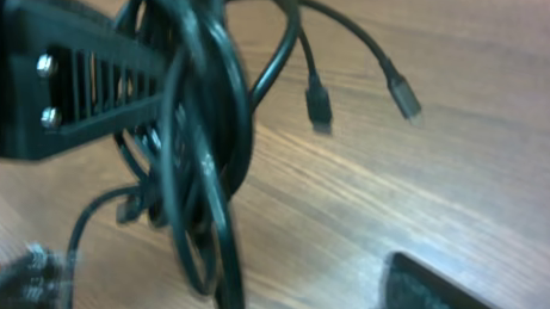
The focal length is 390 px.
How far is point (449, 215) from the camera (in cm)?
39.8
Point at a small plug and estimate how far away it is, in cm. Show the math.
Location: (401, 90)
Edges: (392, 76), (419, 124)
Span in pixels = √((419 − 392)² + (124 − 76)²) = 55 px
True span ≈ 6.9 cm
Depth = focal length × true span ÷ span in pixels = 390 × 6.9 ÷ 55 = 48.9 cm
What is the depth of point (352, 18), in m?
0.56
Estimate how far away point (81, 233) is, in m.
0.52
